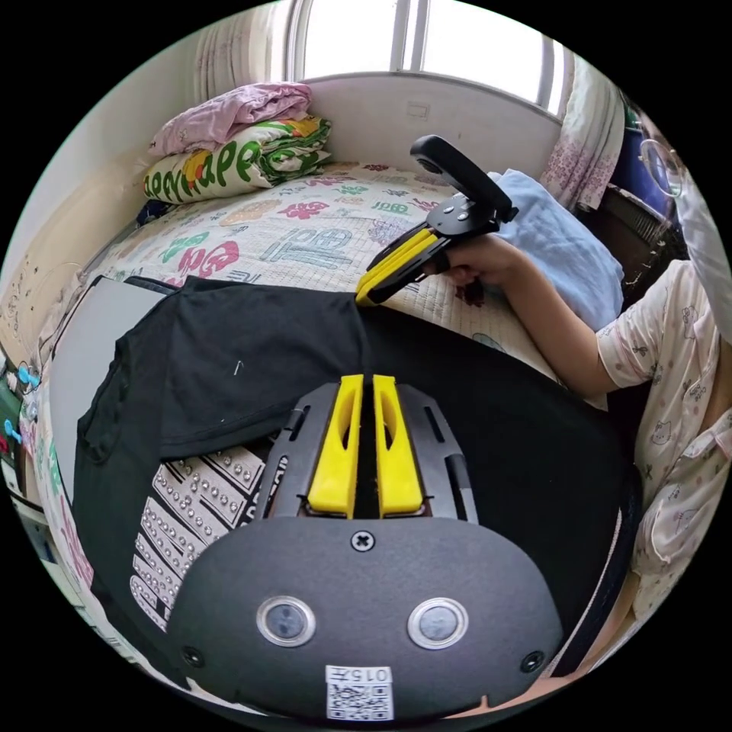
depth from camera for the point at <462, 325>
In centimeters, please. around 33 cm
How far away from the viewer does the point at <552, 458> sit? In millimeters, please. around 212 mm
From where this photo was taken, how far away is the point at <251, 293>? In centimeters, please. around 30 cm
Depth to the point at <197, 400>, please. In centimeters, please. around 22 cm
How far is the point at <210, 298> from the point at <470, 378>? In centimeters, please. around 43 cm
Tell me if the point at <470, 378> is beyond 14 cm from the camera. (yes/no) yes
